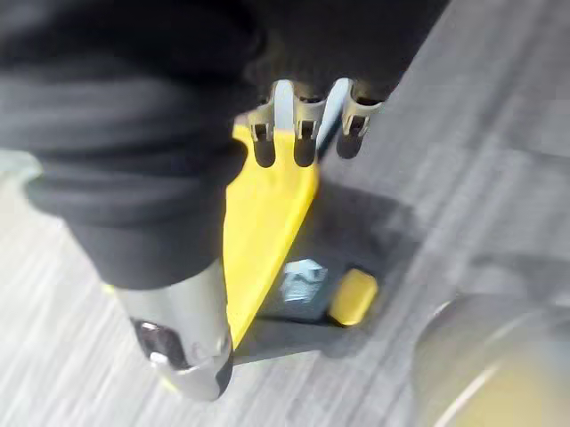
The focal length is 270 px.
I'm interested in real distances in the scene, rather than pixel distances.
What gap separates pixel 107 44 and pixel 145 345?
6.7 cm

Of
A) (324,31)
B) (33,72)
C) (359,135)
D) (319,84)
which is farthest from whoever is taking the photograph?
(359,135)

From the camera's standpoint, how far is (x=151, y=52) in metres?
0.04

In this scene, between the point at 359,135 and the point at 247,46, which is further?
the point at 359,135

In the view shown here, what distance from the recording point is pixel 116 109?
41mm

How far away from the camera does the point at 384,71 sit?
9.3 cm

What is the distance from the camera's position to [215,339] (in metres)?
0.08

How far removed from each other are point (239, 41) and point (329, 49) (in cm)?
3.6

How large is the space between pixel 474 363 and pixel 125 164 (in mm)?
228

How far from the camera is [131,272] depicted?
0.202 ft

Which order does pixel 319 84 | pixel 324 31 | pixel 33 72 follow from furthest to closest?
pixel 319 84 > pixel 324 31 > pixel 33 72

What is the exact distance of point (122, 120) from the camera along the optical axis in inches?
1.66

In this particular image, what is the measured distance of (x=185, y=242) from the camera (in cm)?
6.4

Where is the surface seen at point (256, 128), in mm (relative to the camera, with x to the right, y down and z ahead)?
(-12, -57, 161)

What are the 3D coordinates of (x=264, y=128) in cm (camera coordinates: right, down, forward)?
(-0.8, -5.7, 16.1)

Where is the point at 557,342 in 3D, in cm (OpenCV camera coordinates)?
(17.5, 7.4, 16.2)

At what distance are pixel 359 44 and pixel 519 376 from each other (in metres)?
0.20

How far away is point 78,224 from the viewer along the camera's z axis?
0.182 ft

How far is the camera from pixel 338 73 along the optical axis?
0.293 feet

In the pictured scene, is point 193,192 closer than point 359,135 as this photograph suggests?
Yes

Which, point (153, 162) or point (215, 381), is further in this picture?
point (215, 381)

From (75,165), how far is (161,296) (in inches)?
1.33
